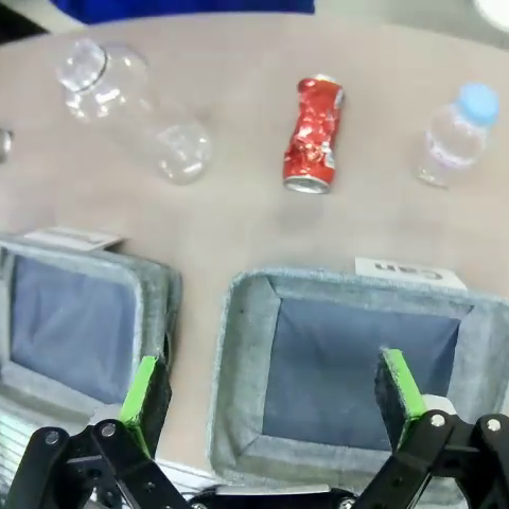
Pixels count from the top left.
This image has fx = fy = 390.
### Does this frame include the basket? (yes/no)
Yes.

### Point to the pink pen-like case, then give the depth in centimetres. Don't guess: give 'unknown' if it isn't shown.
unknown

